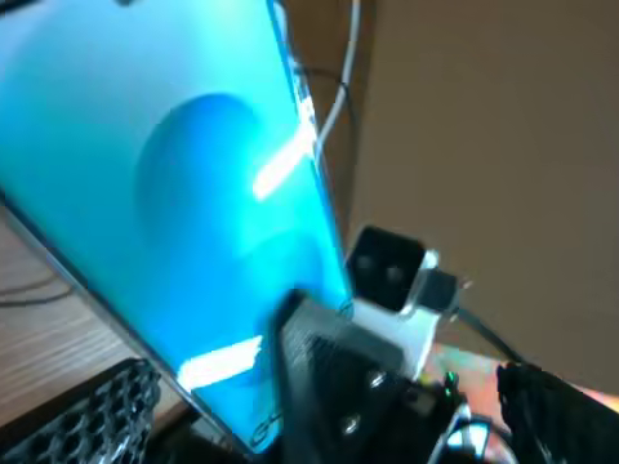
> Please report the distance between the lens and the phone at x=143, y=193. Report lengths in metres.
0.088 m.
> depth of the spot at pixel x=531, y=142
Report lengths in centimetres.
73.4 cm.
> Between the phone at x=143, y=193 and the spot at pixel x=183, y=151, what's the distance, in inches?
0.5 in.
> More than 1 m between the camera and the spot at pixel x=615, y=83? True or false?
False.
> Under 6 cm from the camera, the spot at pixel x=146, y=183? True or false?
False.
